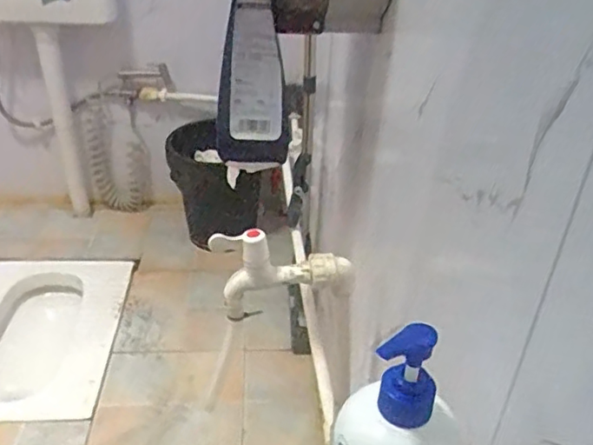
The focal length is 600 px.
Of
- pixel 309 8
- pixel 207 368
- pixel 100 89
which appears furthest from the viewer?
pixel 100 89

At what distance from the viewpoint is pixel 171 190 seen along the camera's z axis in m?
1.68

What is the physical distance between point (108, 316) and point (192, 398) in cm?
36.5

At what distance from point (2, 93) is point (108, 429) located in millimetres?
945

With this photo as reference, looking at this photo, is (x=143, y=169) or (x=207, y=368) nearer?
(x=207, y=368)

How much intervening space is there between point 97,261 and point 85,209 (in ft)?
0.97

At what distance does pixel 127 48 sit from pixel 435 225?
39.80 inches

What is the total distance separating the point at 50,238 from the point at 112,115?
0.38 m

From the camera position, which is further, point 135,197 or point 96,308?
point 135,197

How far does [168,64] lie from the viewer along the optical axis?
155.5 cm

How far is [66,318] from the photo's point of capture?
1.49m

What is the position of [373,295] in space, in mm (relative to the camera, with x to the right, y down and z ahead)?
(95, 90, 736)

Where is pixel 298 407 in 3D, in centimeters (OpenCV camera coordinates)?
(0.4, 37.4, 121.1)

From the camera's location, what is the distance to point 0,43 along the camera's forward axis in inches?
60.10

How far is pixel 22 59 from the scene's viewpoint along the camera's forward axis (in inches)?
60.60

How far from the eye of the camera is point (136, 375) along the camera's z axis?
1289mm

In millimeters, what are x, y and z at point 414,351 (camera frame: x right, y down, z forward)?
(63, 69, 320)

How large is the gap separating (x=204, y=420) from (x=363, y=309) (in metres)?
0.58

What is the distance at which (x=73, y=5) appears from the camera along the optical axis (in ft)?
4.68

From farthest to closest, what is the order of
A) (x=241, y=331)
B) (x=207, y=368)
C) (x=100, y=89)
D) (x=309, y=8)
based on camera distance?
(x=100, y=89)
(x=241, y=331)
(x=207, y=368)
(x=309, y=8)

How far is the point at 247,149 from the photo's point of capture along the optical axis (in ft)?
2.51

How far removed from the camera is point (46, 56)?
1531 millimetres
